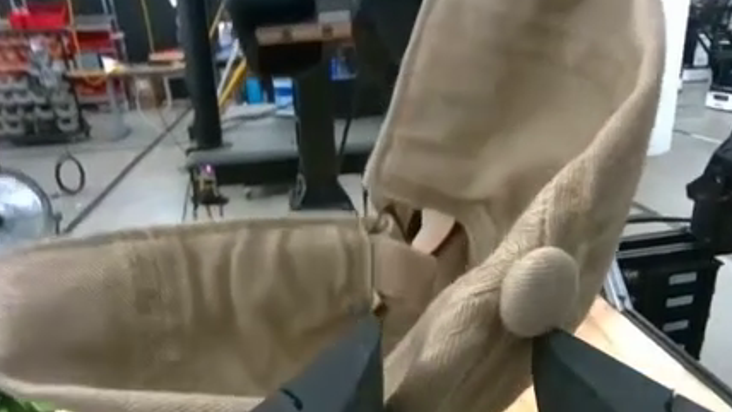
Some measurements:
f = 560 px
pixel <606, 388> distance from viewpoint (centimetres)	7.2
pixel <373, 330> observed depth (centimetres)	9.8
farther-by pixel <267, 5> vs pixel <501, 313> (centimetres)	18.8
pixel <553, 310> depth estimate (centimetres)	9.4
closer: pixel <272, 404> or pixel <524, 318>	pixel <272, 404>
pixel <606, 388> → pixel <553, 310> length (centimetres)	2.2
